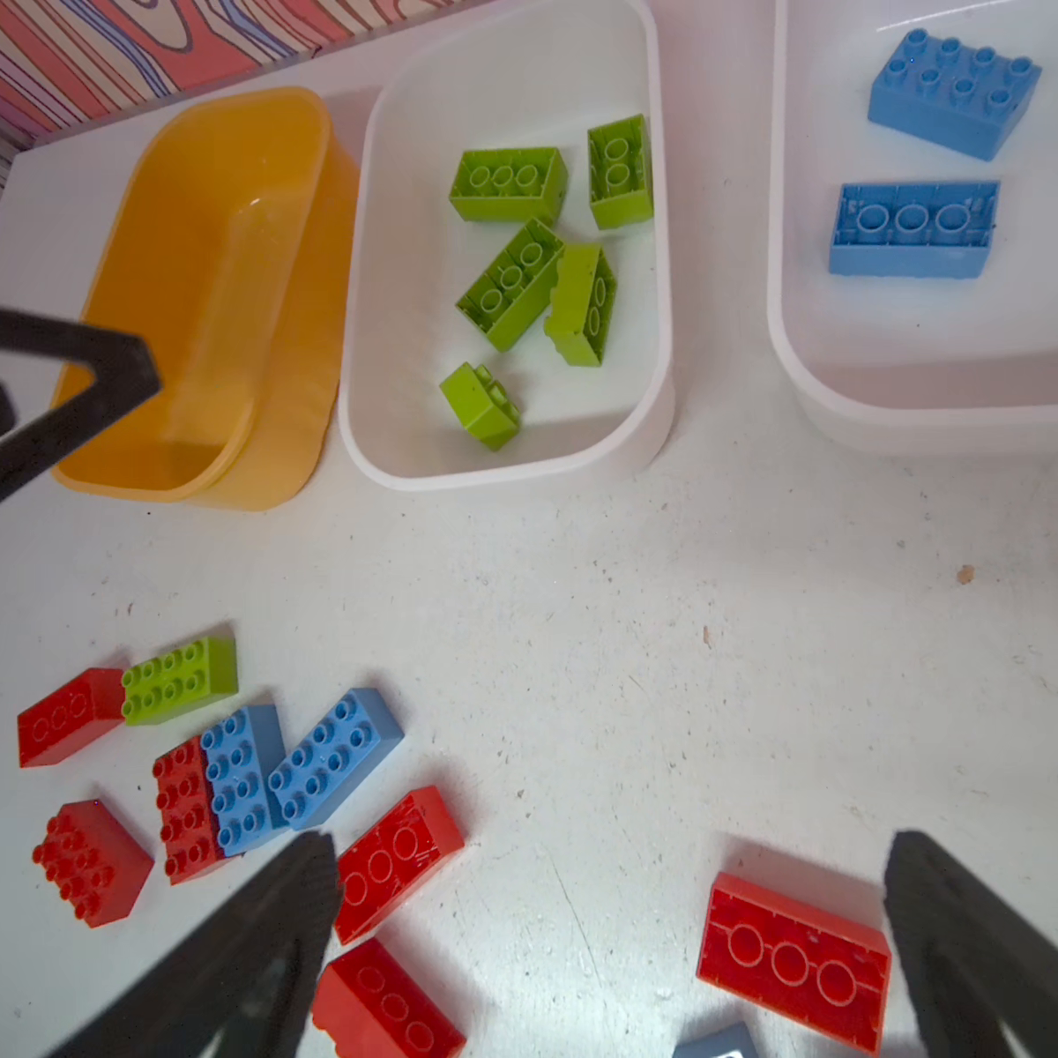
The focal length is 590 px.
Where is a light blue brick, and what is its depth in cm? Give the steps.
Pixel: (352, 740)
Edges: (309, 735), (359, 782)
Apparent span = √((359 − 309)² + (782 − 735)²) = 69 px
Real span ≈ 3.4 cm
Distance = focal length × real span / apparent span = 590 × 3.4 / 69 = 29.1 cm
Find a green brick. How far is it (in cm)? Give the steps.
Pixel: (188, 677)
Edges: (124, 702), (235, 659)
Apparent span = √((235 − 124)² + (702 − 659)²) = 119 px
Real span ≈ 6.9 cm
Distance = focal length × real span / apparent span = 590 × 6.9 / 119 = 34.2 cm
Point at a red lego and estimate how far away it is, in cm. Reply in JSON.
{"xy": [787, 957], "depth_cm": 21.7}
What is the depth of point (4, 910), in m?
0.367
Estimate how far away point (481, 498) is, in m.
0.326
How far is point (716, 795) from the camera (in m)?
0.256
